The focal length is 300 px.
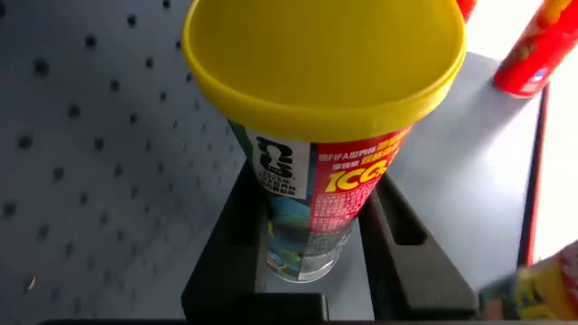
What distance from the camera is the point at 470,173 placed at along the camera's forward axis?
0.35 metres

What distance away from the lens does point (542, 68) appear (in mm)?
401

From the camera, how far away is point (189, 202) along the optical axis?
0.29 metres

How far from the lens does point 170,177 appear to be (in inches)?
10.20

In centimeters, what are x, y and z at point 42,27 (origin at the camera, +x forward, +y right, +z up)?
(15.2, -12.7, 7.2)

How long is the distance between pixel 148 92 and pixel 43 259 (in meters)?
0.13

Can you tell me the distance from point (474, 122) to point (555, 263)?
30.9cm

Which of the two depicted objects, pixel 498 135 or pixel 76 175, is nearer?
pixel 76 175

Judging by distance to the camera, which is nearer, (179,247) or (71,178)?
(71,178)

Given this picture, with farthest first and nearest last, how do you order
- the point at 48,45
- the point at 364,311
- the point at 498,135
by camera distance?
the point at 498,135 > the point at 364,311 > the point at 48,45

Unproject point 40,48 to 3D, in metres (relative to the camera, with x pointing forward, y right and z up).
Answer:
(0.154, -0.130, 0.062)

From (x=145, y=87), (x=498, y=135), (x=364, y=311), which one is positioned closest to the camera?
(x=145, y=87)

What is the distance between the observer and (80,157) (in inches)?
7.55

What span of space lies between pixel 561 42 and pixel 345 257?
1.269 feet

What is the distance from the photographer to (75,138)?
18.5cm

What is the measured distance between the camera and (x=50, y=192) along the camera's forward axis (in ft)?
0.60

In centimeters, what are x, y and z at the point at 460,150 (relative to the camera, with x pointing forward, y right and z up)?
(37.3, 21.5, 2.1)

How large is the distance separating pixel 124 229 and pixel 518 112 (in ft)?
1.67

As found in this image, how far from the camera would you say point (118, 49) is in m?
0.19

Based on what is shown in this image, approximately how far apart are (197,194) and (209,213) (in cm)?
3.7

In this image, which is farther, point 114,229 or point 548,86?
point 548,86

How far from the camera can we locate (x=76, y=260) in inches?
8.55

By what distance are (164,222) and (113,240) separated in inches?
1.82
